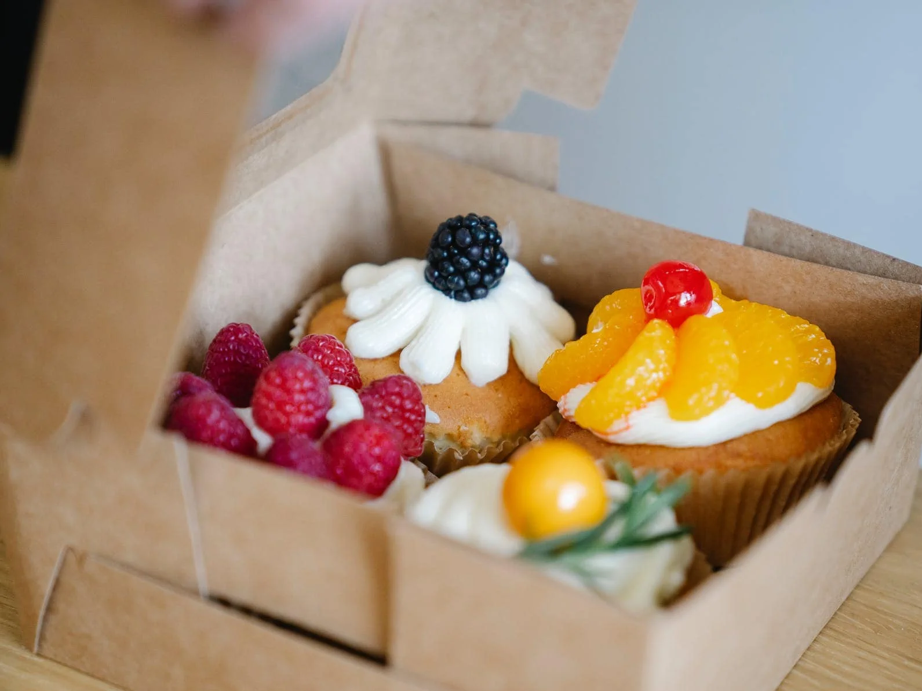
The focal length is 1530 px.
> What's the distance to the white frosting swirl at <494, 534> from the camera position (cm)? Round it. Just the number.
30
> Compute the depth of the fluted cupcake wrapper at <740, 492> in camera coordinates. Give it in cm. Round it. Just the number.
36
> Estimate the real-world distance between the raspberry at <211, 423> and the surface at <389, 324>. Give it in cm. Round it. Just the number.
9
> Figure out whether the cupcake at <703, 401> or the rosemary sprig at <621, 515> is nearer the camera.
rosemary sprig
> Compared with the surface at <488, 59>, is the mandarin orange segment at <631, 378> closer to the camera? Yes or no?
Yes.
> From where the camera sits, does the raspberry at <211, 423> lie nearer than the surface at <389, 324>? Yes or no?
Yes.
